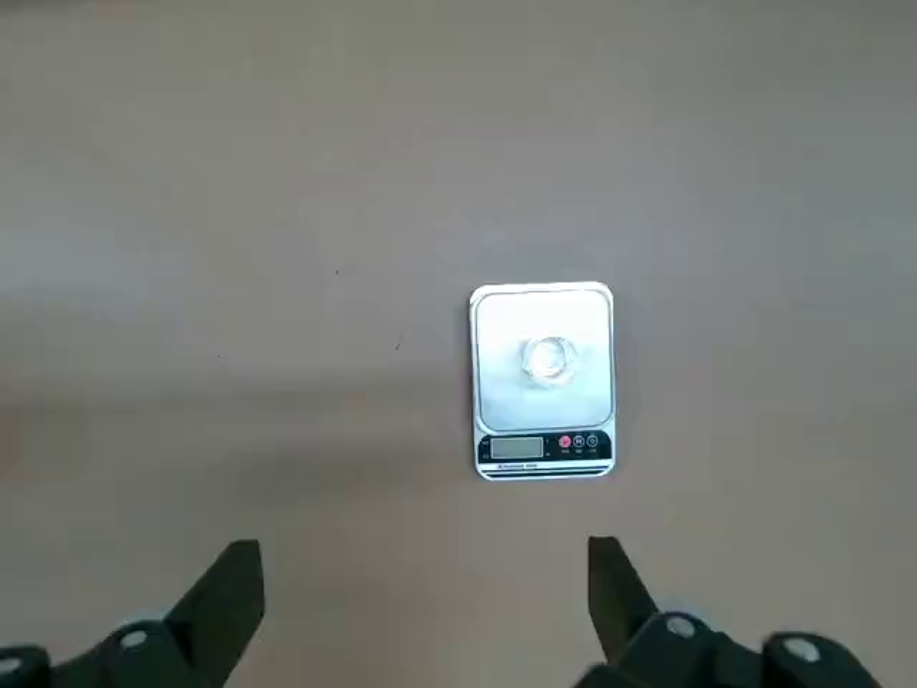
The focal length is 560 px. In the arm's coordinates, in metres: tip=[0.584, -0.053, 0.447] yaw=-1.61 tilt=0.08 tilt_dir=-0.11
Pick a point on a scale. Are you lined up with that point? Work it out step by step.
Scale: pixel (542, 337)
Where the gripper would land: (451, 382)
Error right in the image ≈ 0.091 m
Error up in the image ≈ 0.048 m
Image right, in the arm's axes = (cos(yaw), sin(yaw)) = (cos(-1.61), sin(-1.61)) = (-0.039, -0.999)
Image up, in the arm's axes = (-sin(yaw), cos(yaw)) = (0.999, -0.039)
Move = error right × image right + error up × image up = 0.091 × (-0.039, -0.999) + 0.048 × (0.999, -0.039) = (0.044, -0.093) m
New position = tip + move = (0.584, -0.053) + (0.044, -0.093) = (0.628, -0.146) m
Distance to move = √(0.044² + (-0.093)²) = 0.103 m
Lined up (within 0.02 m)? 0.103 ≥ 0.02, so no
